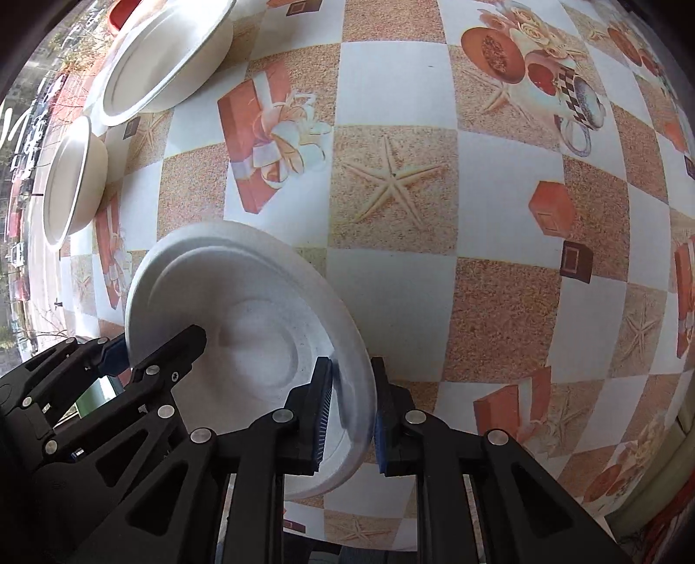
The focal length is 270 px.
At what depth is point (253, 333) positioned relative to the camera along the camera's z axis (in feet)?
0.33

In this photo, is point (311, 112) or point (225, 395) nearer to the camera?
point (311, 112)

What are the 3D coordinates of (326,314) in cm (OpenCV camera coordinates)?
(-0.6, 0.5, 7.1)

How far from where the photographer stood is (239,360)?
4.01 inches

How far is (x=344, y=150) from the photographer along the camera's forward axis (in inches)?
3.20

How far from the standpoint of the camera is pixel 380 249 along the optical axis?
0.09 metres

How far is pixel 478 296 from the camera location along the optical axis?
83 mm

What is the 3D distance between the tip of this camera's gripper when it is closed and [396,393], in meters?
0.06

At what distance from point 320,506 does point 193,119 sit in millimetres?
207

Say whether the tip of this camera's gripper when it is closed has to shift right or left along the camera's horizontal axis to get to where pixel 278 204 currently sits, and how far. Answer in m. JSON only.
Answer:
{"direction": "left", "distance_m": 0.026}

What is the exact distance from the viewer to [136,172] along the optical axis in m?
0.10

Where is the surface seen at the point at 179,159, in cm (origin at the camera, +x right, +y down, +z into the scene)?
(-7.8, -6.3, 9.2)

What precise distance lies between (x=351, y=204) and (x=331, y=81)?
0.05 meters

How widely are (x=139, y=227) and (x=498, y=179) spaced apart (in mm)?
161

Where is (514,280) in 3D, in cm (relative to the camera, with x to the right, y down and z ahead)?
(5.7, -0.5, 8.0)

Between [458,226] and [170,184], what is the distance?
123 mm

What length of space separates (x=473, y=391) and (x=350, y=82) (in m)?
0.12

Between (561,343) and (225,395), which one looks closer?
(561,343)

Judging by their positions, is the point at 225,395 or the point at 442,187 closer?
the point at 442,187

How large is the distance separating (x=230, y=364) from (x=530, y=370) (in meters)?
0.12

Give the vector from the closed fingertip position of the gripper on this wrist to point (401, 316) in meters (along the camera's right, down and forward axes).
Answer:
(0.016, -0.030, -0.040)

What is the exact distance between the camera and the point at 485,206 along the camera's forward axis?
0.08m

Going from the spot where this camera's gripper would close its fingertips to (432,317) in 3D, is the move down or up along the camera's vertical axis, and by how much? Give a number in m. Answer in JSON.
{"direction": "up", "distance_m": 0.029}

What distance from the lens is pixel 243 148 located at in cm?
8.7

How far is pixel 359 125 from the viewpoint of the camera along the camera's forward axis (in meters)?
0.08
